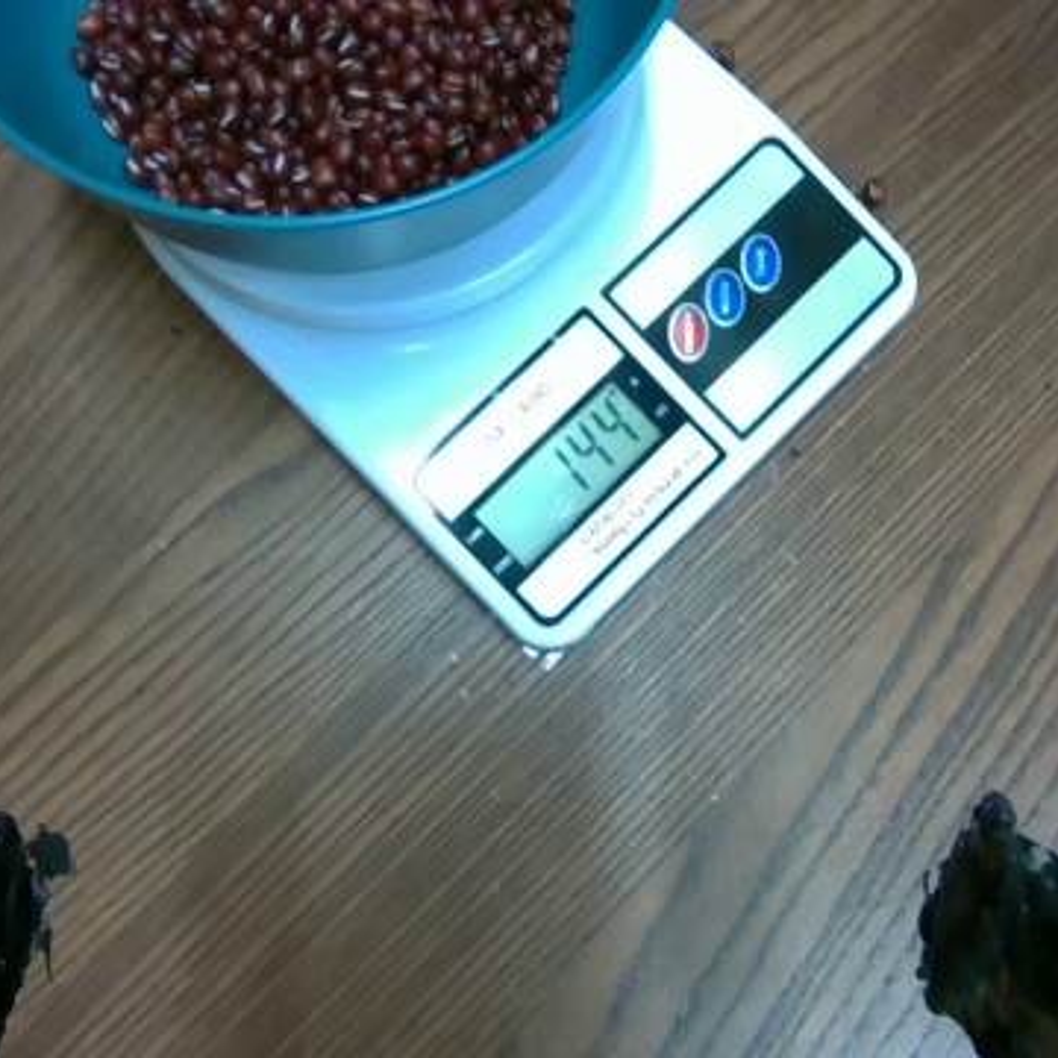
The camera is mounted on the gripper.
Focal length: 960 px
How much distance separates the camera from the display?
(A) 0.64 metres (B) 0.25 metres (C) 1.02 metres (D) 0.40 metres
B
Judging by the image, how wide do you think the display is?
0.02 metres
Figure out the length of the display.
0.05 metres
